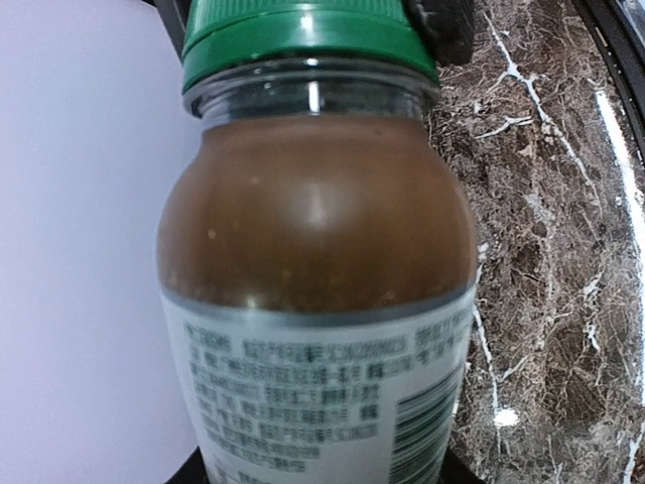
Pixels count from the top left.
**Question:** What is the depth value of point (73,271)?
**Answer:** 47.9 centimeters.

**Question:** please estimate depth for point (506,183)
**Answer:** 32.3 centimeters.

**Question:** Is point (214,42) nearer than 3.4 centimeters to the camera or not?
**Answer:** No.

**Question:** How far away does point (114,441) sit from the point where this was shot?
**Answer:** 46.7 centimeters.

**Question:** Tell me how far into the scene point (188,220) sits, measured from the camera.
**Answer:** 4.9 centimeters.

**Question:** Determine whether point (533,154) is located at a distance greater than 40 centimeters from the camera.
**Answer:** No.

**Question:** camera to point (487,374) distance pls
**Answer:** 31.2 centimeters.

